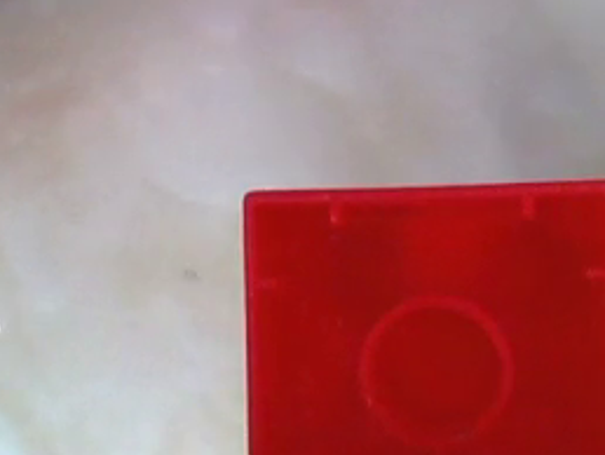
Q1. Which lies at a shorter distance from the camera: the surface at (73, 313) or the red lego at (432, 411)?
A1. The red lego at (432, 411)

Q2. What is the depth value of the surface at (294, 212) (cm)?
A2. Approx. 7.6 cm

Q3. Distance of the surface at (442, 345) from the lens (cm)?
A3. Approx. 7.3 cm

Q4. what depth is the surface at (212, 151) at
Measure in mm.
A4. Approx. 147 mm

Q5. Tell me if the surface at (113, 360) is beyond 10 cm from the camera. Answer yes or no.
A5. Yes

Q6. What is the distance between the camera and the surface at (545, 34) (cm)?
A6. Approx. 13.7 cm

